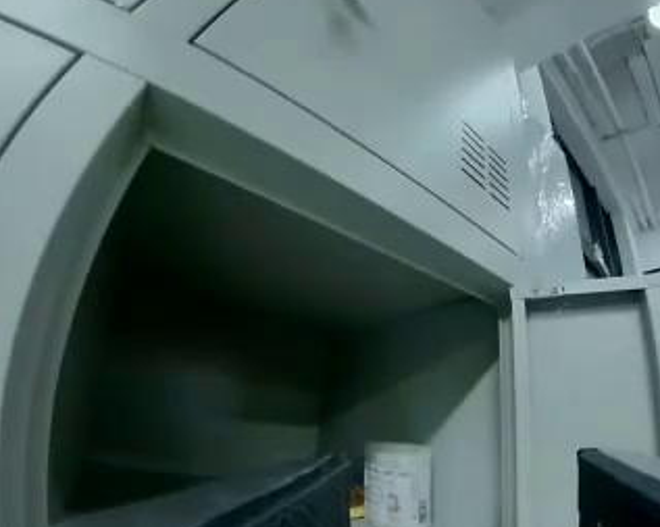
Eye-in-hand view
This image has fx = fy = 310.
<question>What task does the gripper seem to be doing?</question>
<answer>It seems to be putting a white labelled container into the cabinet or taking it out, though one photo can't show which.</answer>
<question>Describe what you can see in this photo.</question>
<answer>A pale grey metal cabinet stands with its door open, showing a dark, mostly empty compartment. A white cylindrical container with a printed label is near the bottom, with dark gripper parts at the lower edge of the view. Slotted vents are visible on the panel above, and part of a ceiling shows at the upper right.</answer>
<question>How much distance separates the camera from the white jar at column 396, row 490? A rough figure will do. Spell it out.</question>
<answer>Twenty-four centimetres</answer>
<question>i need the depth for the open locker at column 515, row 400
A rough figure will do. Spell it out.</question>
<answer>Seventeen centimetres</answer>
